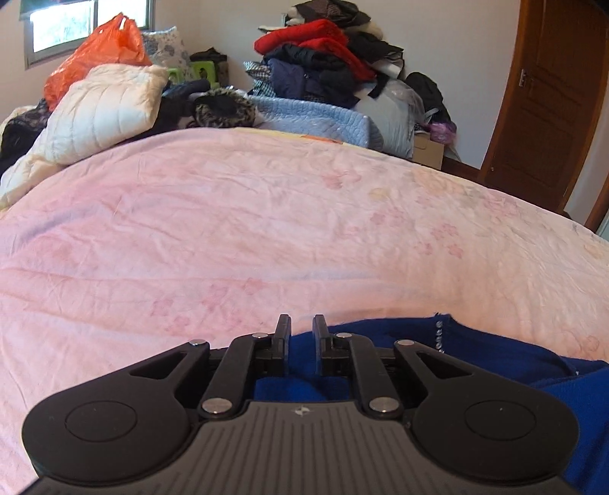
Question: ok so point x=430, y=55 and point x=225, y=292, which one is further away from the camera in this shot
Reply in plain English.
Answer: Of point x=430, y=55 and point x=225, y=292, the camera is farther from point x=430, y=55.

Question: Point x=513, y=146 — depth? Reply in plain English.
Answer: From the look of it, point x=513, y=146 is 165.5cm from the camera.

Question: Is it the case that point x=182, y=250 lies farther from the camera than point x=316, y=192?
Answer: no

